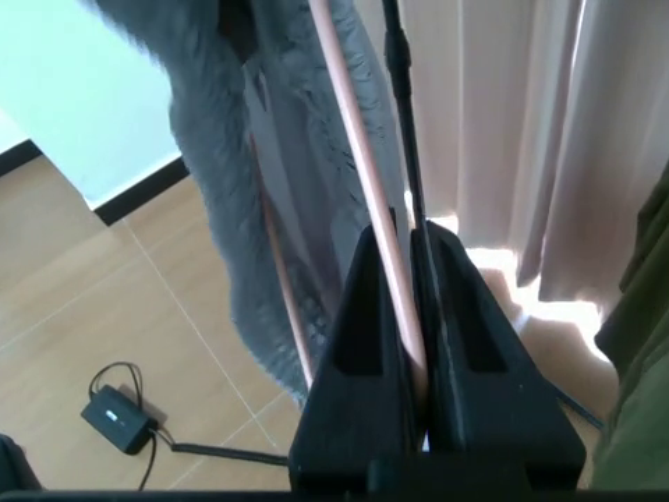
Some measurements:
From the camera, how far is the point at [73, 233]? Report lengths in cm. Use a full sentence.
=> The point at [73, 233] appears at a camera distance of 189.2 cm.
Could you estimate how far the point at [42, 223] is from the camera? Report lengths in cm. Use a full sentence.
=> The distance between the lens and the point at [42, 223] is 199.3 cm.
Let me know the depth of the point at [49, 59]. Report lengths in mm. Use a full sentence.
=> In camera coordinates, the point at [49, 59] has a depth of 1495 mm.
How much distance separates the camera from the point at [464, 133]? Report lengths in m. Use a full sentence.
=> The point at [464, 133] is at a depth of 0.940 m.
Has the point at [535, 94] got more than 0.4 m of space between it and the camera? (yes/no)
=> yes
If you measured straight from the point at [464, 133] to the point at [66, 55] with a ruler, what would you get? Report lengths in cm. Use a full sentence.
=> The segment joining the point at [464, 133] and the point at [66, 55] has a length of 132.9 cm.
